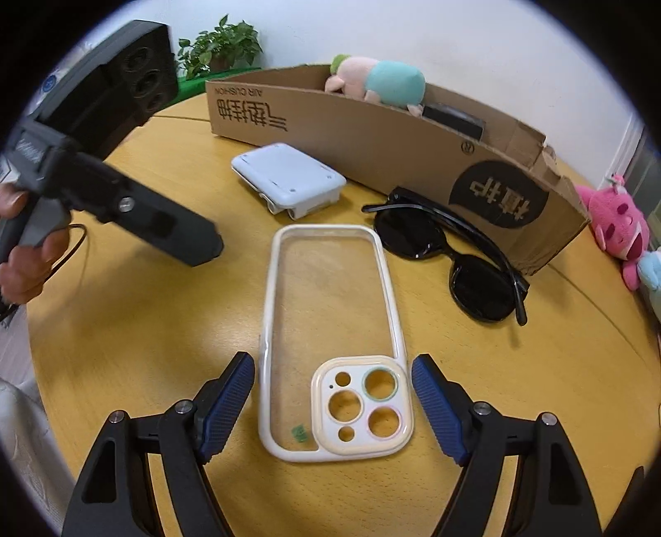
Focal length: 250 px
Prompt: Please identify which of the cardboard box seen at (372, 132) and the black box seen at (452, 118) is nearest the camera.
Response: The cardboard box is nearer.

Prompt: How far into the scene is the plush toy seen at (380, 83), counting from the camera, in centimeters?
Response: 33.7 cm or so.

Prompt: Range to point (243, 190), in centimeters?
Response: About 21.7 cm.

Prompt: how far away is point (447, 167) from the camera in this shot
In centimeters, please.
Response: The camera is 16.3 cm from point (447, 167).

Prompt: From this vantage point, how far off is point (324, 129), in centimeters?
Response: The depth is 20.7 cm.

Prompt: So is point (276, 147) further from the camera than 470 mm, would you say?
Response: no

